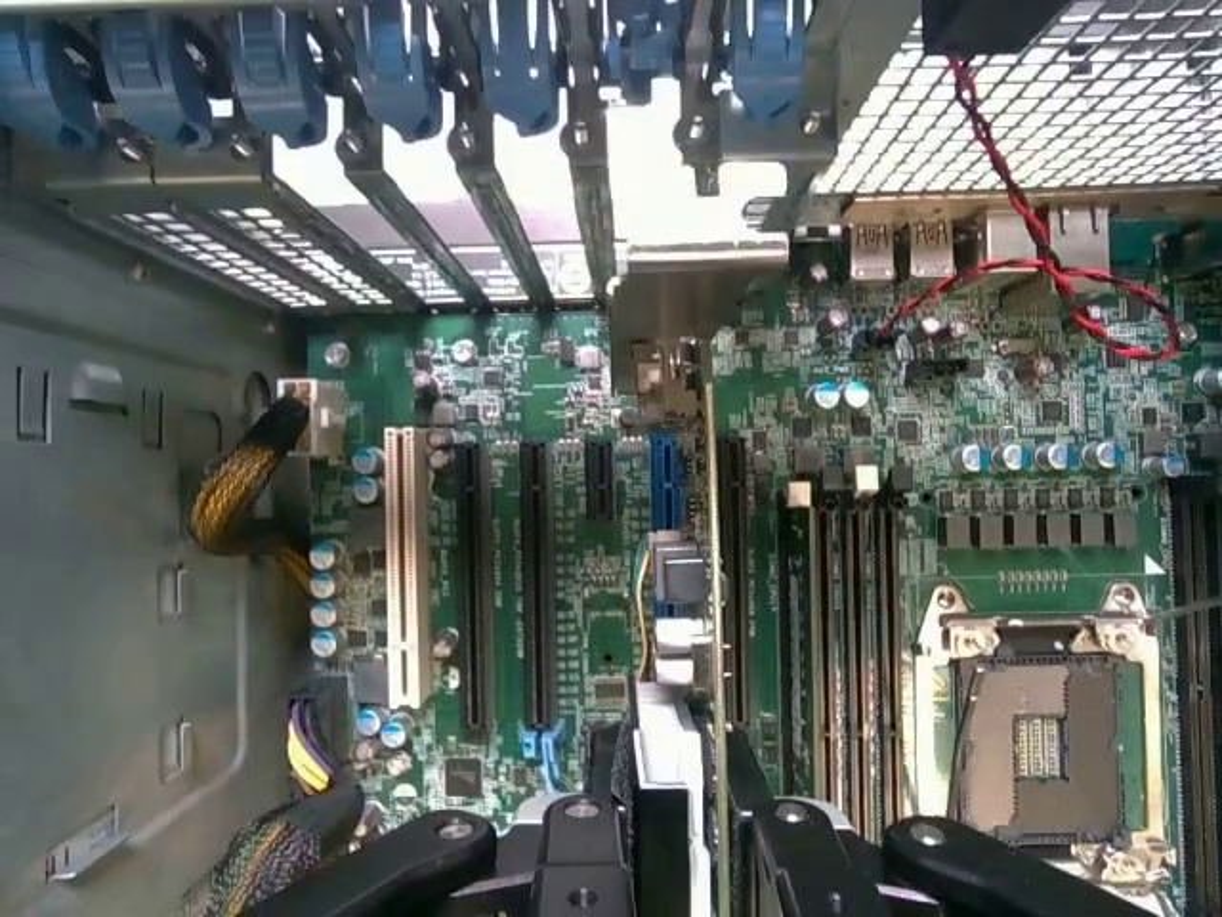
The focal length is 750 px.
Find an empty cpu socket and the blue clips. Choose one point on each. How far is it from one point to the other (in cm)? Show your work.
Empty cpu socket: pixel (1041, 736), depth ~ 23.5 cm
Blue clips: pixel (401, 69), depth ~ 12.1 cm
Gap in the image plane ~ 22.6 cm
Depth gap = 23.5 - 12.1 = 11.4 cm
Total distance = sqrt(gap in the image plane**2 + depth gap**2) = sqrt(22.6**2 + 11.4**2) = 25.3 cm
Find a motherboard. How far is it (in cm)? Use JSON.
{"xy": [535, 383], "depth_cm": 24.4}
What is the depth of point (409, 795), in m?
0.242
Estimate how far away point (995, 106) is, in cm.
15.6
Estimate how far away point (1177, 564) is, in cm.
23.5
